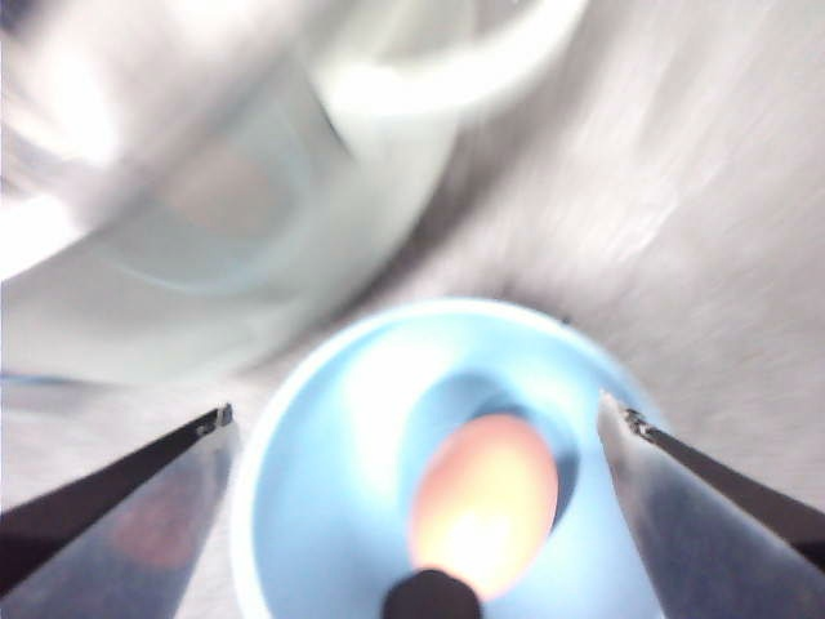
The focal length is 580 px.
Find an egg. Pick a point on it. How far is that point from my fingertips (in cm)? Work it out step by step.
Where the fingertips would meet: at (422, 419), depth ≈ 13.4 cm
Egg: at (482, 515), depth ≈ 16.6 cm
Forward = object depth − fingertip depth = 16.6 − 13.4 = 3.2 cm
Right of the fingertips ≈ 1.7 cm
Down from the fingertips ≈ 3.3 cm
Straight-line distance = √(forward² + right² + down²) = √(3.2² + 1.7² + 3.3²) = 4.9 cm
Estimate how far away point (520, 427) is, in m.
0.17
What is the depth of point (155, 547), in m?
0.09
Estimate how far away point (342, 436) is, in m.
0.18
